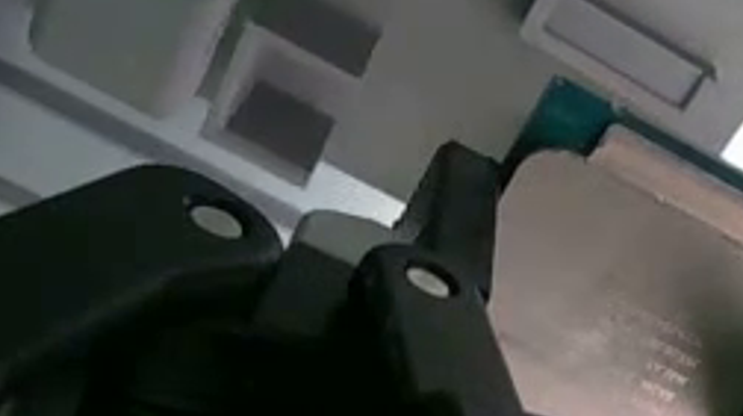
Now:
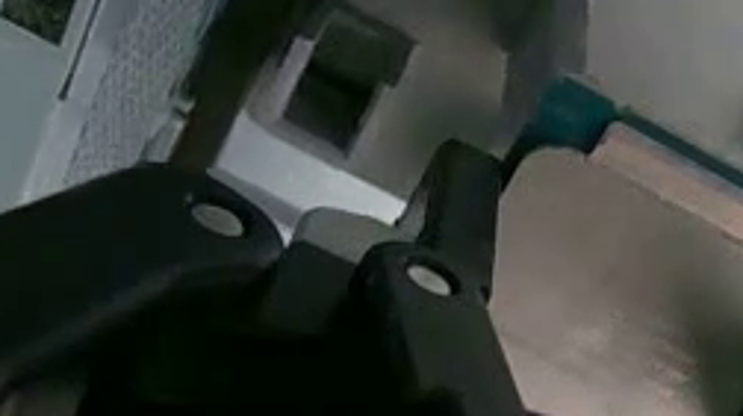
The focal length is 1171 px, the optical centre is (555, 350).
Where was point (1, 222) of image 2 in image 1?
on the gripper
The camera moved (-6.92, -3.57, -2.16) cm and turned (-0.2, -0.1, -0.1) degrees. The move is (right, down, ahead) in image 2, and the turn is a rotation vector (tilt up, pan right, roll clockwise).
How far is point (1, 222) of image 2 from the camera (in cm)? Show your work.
Same point in image 1: it moves with the camera, so can't triangulate
Depth by eye ≈ 9.0 cm
